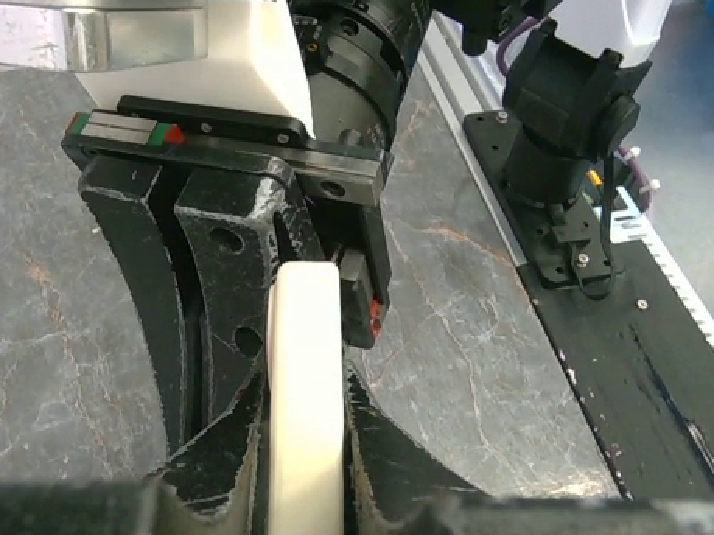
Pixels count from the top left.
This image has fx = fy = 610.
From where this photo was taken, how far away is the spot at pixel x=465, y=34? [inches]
About 9.3 inches
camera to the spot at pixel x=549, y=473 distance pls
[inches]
About 15.4 inches
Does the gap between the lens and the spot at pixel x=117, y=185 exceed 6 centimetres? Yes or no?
Yes
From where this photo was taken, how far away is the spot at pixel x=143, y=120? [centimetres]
About 14.4 centimetres
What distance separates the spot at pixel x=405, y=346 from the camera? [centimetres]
About 43.9 centimetres
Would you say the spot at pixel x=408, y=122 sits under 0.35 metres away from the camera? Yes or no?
No
